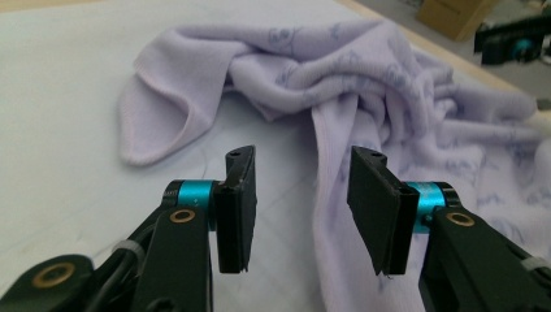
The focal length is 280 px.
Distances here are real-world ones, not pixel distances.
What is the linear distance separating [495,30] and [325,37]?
178 millimetres

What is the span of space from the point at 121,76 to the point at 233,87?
82mm

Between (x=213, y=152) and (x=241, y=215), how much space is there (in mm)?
108

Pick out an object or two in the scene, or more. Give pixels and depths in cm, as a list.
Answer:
- cloth (364, 72): 16.3 cm

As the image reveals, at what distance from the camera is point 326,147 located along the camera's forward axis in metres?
0.146

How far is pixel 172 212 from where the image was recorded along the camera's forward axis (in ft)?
0.234

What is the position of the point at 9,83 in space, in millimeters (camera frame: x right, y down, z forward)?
(-169, -46, 178)

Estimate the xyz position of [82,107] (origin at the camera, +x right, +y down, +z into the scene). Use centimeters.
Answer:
(-12.3, -3.1, 17.8)

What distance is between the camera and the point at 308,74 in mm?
167

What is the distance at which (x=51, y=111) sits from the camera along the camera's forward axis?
17.1 centimetres

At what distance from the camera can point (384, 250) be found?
0.243 feet

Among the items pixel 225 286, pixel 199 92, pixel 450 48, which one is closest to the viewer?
pixel 225 286

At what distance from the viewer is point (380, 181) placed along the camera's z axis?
7.8 cm

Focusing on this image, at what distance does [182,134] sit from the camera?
0.169 metres

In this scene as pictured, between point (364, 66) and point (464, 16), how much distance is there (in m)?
2.605

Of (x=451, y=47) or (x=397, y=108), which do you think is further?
(x=451, y=47)

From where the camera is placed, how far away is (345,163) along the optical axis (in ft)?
0.483

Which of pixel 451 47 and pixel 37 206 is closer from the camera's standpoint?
pixel 37 206
